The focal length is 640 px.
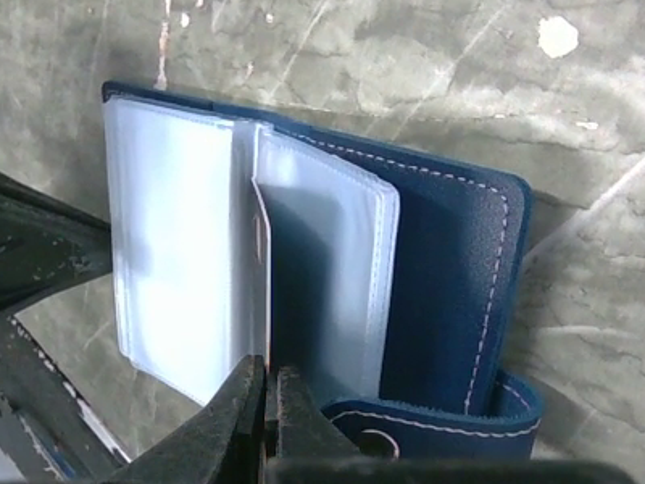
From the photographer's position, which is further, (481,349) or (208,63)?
(208,63)

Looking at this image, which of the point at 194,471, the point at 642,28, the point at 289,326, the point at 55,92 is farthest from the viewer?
the point at 55,92

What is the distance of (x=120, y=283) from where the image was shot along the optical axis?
0.220 metres

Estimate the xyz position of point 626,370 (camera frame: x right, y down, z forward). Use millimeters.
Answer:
(59, 25, 124)

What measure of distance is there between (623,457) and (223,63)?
0.463 feet

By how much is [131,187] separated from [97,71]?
0.054 m

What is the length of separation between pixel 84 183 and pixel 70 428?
0.149 meters

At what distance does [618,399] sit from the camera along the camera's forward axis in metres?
0.127

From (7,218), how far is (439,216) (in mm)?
143

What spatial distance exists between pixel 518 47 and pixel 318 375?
0.083 metres

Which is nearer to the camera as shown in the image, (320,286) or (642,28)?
(642,28)

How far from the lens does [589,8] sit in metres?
0.116

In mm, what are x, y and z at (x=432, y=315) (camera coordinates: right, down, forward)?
(24, 16, 138)

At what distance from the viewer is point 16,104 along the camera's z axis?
280 millimetres

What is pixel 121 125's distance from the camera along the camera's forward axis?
0.198 m

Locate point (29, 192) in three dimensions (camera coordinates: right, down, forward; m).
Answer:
(-0.102, -0.017, 0.219)

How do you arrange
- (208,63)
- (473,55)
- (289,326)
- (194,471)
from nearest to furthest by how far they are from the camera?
(194,471) → (473,55) → (289,326) → (208,63)

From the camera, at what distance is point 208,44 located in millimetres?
185

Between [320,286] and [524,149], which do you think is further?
[320,286]

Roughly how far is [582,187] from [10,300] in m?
0.187

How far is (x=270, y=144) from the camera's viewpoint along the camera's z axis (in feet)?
0.535

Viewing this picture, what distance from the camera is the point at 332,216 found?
0.146m

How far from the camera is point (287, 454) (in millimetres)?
85
